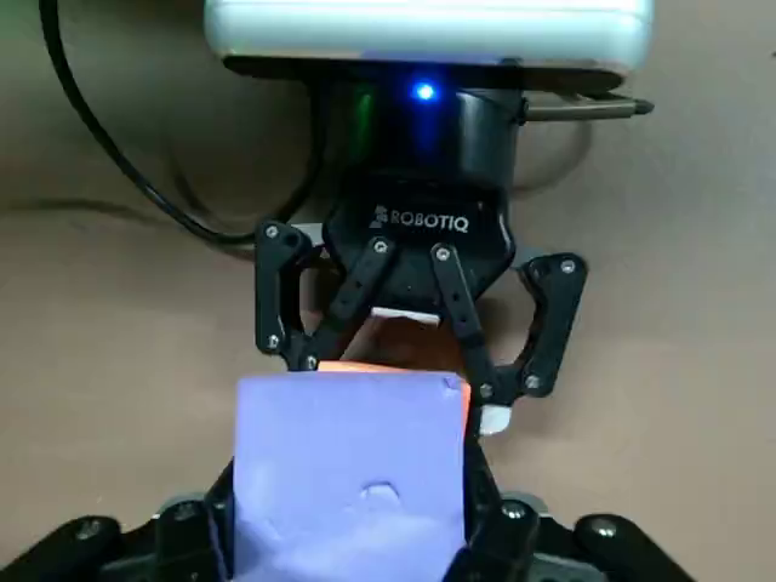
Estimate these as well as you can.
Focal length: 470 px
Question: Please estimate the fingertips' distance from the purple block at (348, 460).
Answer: Around 38 mm

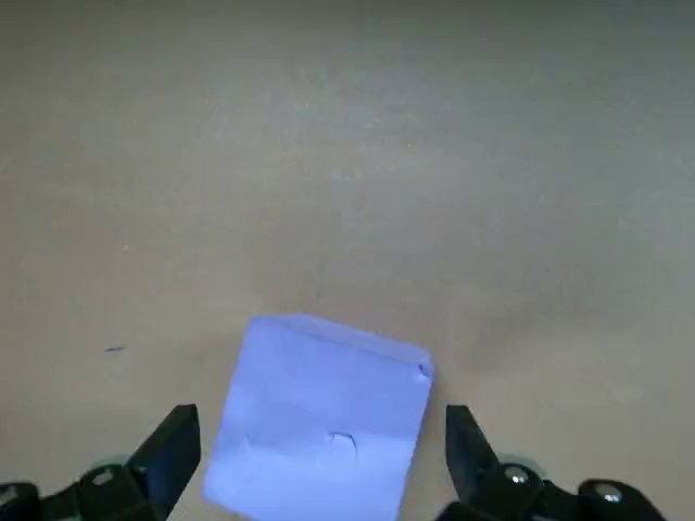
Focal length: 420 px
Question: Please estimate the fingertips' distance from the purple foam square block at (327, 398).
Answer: Around 29 mm

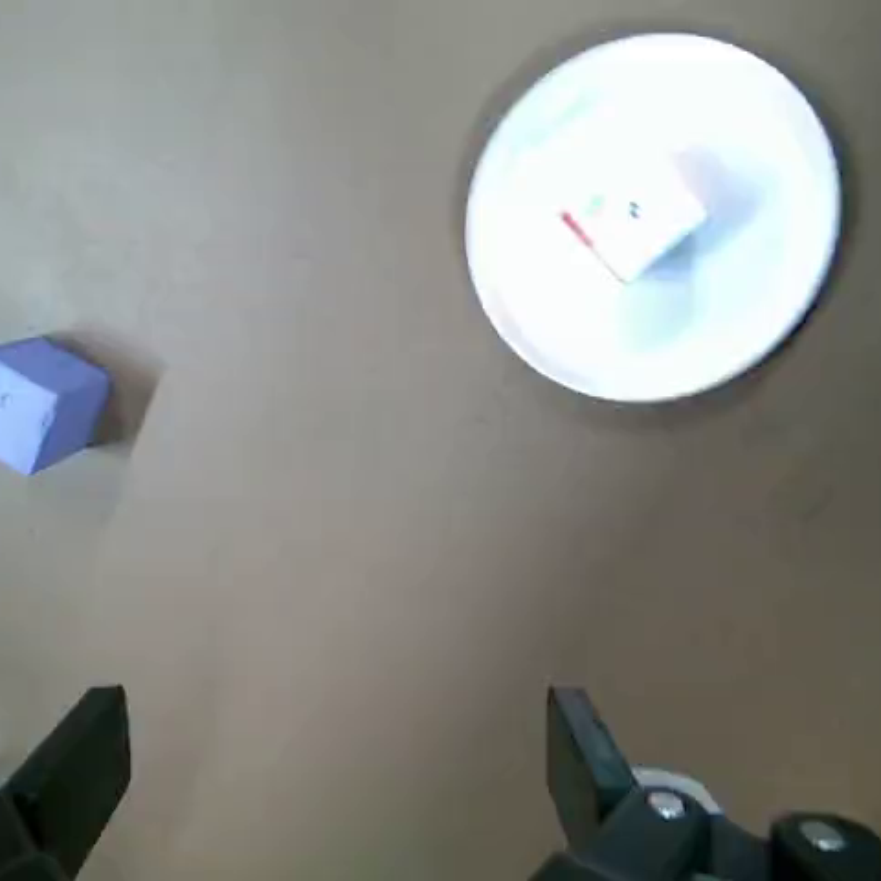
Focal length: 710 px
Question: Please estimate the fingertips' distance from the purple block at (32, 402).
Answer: Around 348 mm

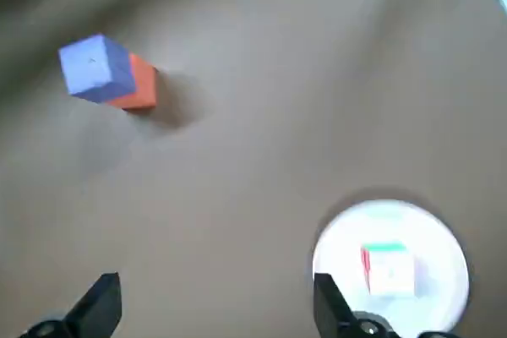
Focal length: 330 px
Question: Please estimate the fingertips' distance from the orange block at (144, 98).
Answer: Around 361 mm

